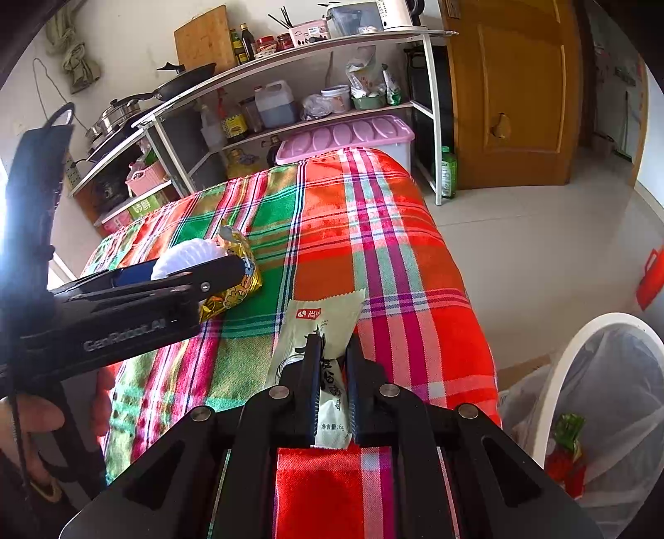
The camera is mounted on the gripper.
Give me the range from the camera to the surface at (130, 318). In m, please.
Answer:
Approximately 0.070 metres.
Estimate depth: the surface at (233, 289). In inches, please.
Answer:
Approximately 6.4 inches.
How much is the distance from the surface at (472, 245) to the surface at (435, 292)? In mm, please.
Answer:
Approximately 833 millimetres.
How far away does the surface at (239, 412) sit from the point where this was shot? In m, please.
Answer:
Approximately 0.072 metres.
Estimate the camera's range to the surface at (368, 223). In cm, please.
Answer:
Approximately 19.8 centimetres.
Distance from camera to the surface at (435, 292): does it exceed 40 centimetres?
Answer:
No.
